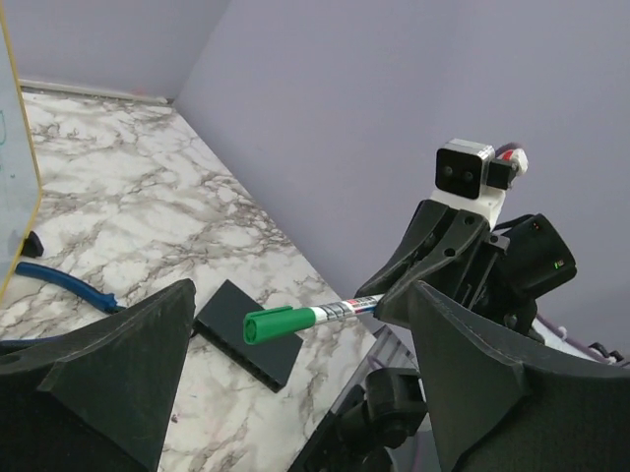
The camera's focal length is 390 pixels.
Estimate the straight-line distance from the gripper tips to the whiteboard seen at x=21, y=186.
0.427 m

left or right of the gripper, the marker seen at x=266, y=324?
left

